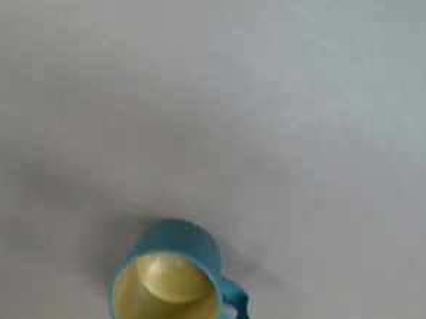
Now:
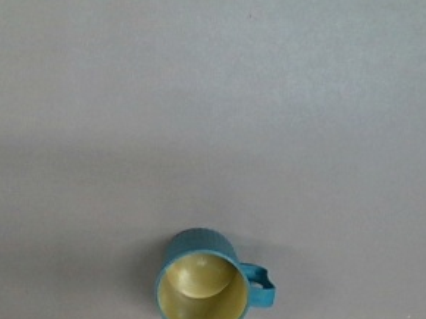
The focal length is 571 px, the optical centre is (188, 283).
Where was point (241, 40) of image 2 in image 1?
[317, 25]
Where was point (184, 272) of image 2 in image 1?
[156, 265]
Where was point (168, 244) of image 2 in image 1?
[148, 230]
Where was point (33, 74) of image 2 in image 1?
out of view
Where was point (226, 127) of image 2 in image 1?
[263, 120]
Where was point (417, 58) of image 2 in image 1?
out of view
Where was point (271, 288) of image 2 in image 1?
out of view
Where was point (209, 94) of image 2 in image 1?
[256, 75]
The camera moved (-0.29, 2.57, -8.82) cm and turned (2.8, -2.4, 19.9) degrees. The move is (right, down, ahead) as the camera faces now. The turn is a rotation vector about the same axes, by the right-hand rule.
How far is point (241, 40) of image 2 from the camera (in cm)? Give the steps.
In image 1: (317, 25)
Lens distortion: small
Without the rotation = (317, 25) rotated by (-2.8, 2.4, -19.9) degrees = (249, 24)
Disparity in y = 24 - 40 = -16 px
Pixels from centre = 24 - 283 = -259 px
Depth = (focal length · move down - pixels from centre · move ahead) / disparity = (571 · 2.57 - (-259) · (-8.82)) / (-16) = (1467.47 - 2284.38) / (-16) = -816.91 / (-16) = 51.1 cm
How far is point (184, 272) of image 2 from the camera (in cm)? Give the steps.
In image 1: (156, 265)
Lens distortion: small
Without the rotation = (156, 265) rotated by (-2.8, 2.4, -19.9) degrees = (180, 300)
Disparity in y = 300 - 272 = 28 px
Pixels from centre = 300 - 283 = 17 px
Depth = (focal length · move down - pixels from centre · move ahead) / disparity = (571 · 2.57 - 17 · (-8.82)) / 28 = (1467.47 - (-149.94)) / 28 = 1617.41 / 28 = 57.8 cm
